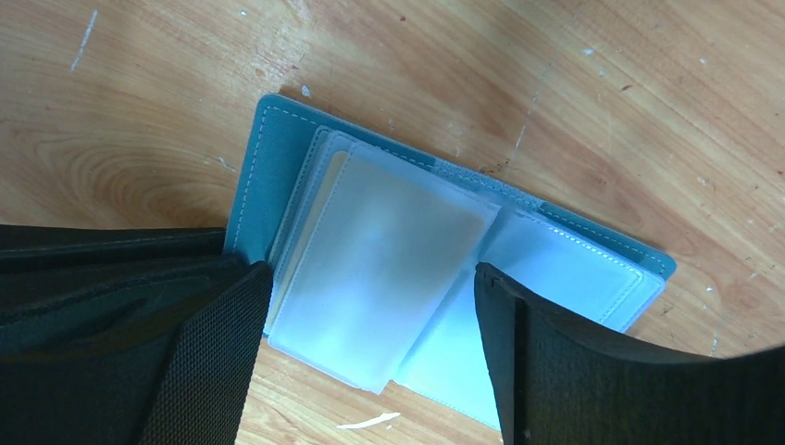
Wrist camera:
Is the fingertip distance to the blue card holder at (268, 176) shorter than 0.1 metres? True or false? True
